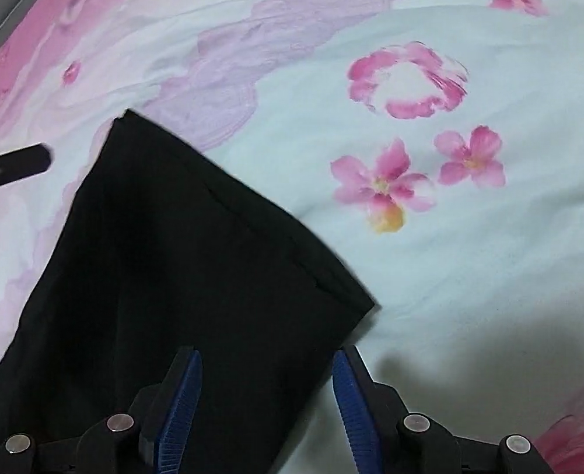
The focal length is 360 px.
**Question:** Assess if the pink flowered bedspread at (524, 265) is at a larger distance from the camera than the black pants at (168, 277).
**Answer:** no

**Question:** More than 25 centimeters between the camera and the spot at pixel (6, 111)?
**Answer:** yes

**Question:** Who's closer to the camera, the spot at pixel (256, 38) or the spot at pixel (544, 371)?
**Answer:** The spot at pixel (544, 371) is nearer the lens.

